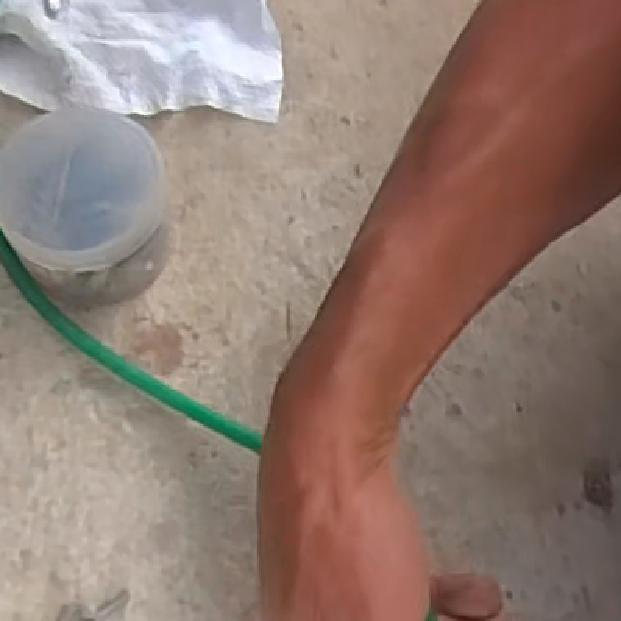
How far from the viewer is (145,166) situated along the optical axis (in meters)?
0.475

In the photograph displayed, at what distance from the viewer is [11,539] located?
46.5cm

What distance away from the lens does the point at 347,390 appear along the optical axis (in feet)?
1.100

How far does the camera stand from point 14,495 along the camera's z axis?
1.550 feet

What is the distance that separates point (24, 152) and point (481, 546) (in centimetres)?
29.1

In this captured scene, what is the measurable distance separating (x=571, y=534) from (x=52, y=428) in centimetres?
26.0

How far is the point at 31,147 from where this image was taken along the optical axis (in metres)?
0.467

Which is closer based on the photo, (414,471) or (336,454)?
(336,454)

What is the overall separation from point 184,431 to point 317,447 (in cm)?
16.4

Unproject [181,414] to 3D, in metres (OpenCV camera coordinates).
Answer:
(-0.064, 0.050, 0.487)

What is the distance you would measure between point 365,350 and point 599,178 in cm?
10.9

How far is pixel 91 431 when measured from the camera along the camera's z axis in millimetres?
487

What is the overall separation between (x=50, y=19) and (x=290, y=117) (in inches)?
6.34

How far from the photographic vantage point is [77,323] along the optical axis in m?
0.502

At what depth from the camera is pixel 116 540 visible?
0.466 meters

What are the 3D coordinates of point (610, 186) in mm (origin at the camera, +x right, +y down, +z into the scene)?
(112, -47, 361)

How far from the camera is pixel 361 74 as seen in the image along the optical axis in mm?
579

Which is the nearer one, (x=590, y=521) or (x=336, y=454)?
(x=336, y=454)

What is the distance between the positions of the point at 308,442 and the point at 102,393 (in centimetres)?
18.8

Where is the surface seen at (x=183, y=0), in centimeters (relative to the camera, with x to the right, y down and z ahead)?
(-7.9, -19.1, 58.1)
